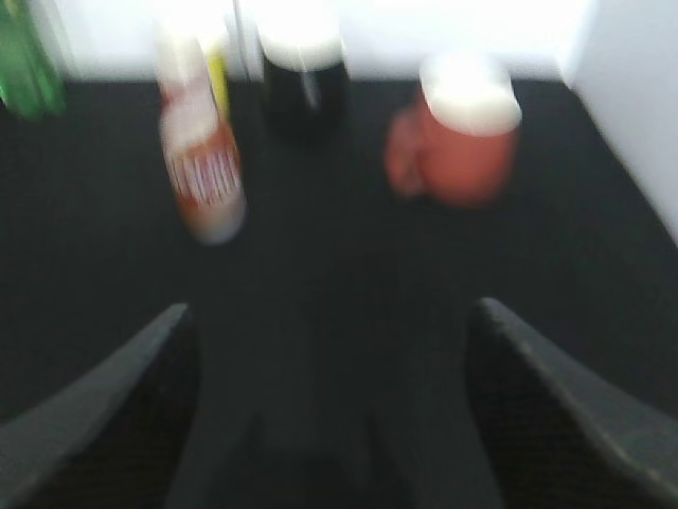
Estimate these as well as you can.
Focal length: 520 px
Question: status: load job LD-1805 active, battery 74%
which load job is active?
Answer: LD-1805

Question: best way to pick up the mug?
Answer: grip it by the handle, keep upright

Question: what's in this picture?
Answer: A blurry wrist-cam view of a dark tabletop with a red mug, a bottle with a reddish-brown label, a black item and something green along the far side, and gripper fingers in the foreground.

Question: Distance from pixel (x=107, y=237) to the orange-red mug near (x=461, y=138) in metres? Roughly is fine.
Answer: About 0.26 meters.

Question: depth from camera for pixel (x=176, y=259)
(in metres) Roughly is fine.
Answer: About 0.36 meters.

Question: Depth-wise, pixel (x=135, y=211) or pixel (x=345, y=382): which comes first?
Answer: Pixel (x=345, y=382).

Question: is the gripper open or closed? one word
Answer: open

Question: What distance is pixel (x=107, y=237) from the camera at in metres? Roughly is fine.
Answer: About 0.38 meters.

